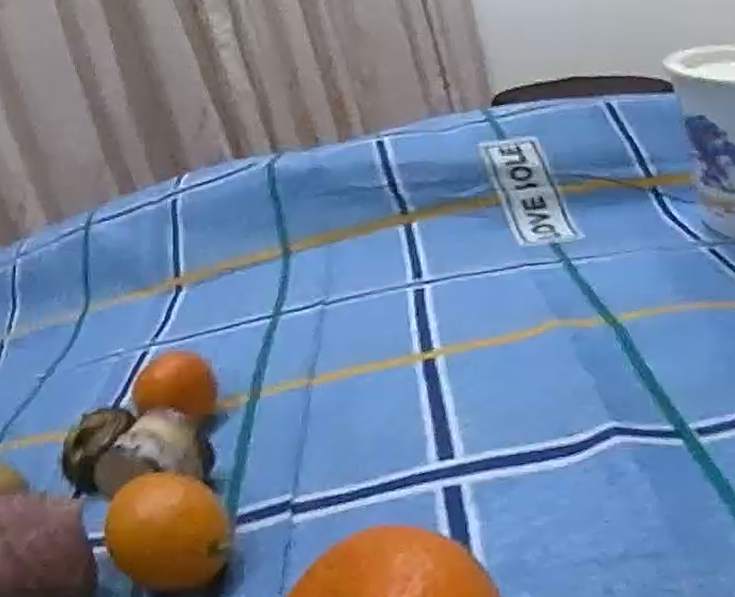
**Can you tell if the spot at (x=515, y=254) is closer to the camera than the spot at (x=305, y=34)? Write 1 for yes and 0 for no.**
1

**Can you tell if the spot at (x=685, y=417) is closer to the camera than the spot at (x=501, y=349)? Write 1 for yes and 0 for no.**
1

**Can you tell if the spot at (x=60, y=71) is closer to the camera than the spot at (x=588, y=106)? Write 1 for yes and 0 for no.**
0

